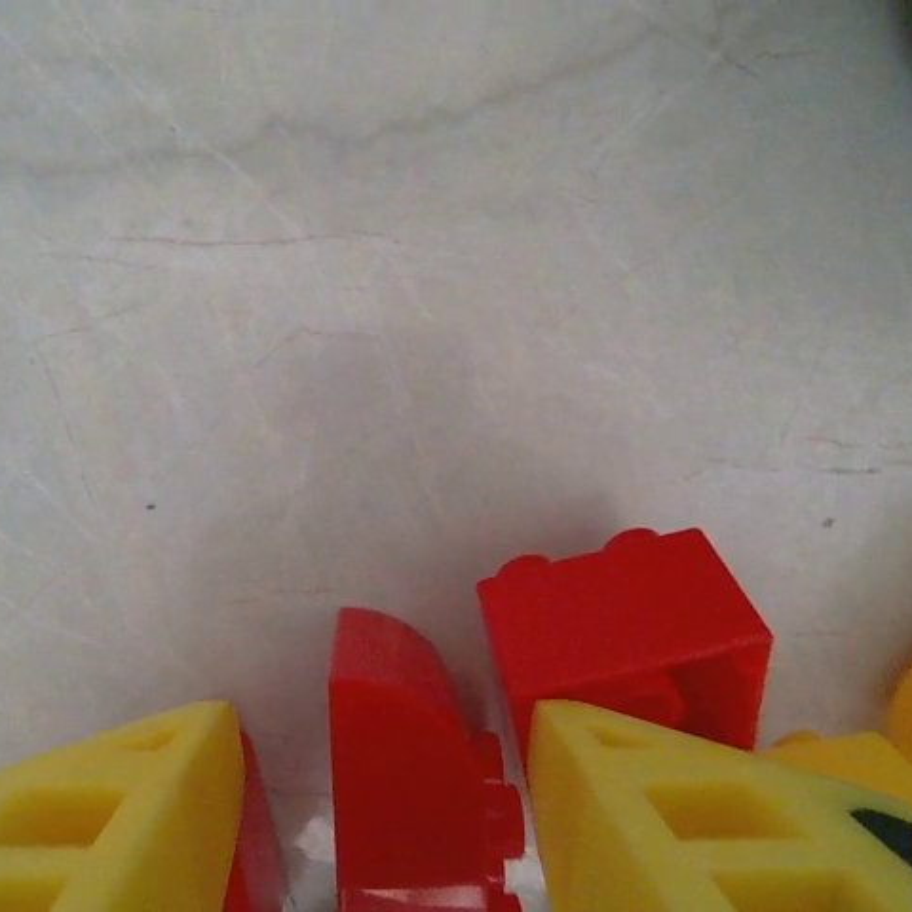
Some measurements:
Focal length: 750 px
Which way, left or right, should the view swing so the shot moves off the red curved brick at pixel (415, 751) and onto the square red brick at pixel (624, 627)?

Right.

Cutting a strip off one side of this photo to lose the square red brick at pixel (624, 627) but keep the red curved brick at pixel (415, 751), which side should I cut, right or left?

Right.

